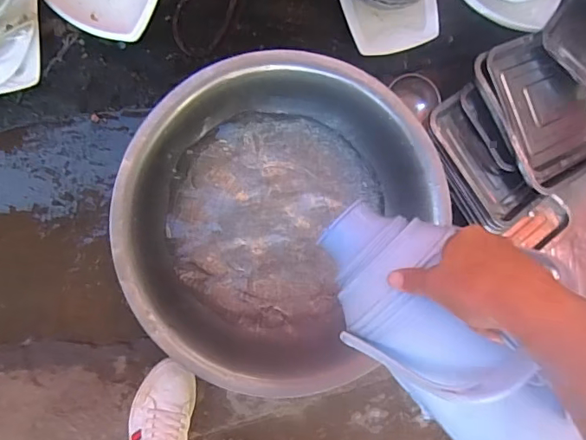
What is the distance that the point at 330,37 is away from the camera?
0.97 metres

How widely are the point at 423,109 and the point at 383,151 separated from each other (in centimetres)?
16.7

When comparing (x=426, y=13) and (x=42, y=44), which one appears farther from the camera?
(x=426, y=13)

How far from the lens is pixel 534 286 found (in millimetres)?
331

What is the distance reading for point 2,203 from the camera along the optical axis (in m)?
0.90

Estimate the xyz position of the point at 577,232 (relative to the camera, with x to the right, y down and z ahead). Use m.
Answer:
(0.630, 0.028, 1.110)

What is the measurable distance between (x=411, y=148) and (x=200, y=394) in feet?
2.00

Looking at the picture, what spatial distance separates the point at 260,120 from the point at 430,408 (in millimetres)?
637

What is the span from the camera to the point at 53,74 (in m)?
0.86

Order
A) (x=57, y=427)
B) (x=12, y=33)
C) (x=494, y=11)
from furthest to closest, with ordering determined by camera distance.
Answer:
(x=494, y=11)
(x=57, y=427)
(x=12, y=33)

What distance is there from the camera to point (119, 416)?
93.3 cm

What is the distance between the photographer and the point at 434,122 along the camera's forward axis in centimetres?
92.5

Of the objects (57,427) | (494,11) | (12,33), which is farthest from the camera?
(494,11)

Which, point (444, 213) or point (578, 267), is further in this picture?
point (578, 267)

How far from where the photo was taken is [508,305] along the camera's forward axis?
1.105ft

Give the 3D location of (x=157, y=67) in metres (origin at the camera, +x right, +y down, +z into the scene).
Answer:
(-0.247, -0.280, 0.903)

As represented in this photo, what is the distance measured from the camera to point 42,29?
825 mm

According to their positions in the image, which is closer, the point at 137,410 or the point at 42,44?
the point at 42,44

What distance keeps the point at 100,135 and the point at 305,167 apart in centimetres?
39.6

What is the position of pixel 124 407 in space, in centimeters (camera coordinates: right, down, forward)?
(-32.1, 35.6, 93.6)

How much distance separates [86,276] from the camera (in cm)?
93.1

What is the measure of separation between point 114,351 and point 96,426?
0.14 meters

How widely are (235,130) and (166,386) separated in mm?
494
